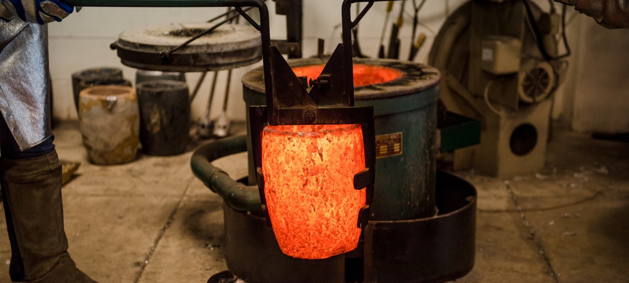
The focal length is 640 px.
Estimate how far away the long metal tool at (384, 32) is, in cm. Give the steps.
Edges: (390, 1), (380, 58)
Actual size across the line of sight ≈ 38.4 cm
Size in the image = √((390 - 380)² + (58 - 1)²) = 58 px
Depth = focal length × actual size / size in the image = 640 × 38.4 / 58 = 423.7 cm
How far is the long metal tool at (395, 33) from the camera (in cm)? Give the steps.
Edges: (401, 2), (394, 59)
Actual size across the line of sight ≈ 35.3 cm
Size in the image = √((401 - 394)² + (59 - 2)²) = 57 px
Depth = focal length × actual size / size in the image = 640 × 35.3 / 57 = 396.4 cm
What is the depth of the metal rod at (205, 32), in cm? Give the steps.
Edges: (162, 58), (235, 12)
Actual size across the line of sight ≈ 33.0 cm
Size in the image = √((235 - 162)² + (58 - 12)²) = 86 px
Depth = focal length × actual size / size in the image = 640 × 33.0 / 86 = 245.6 cm
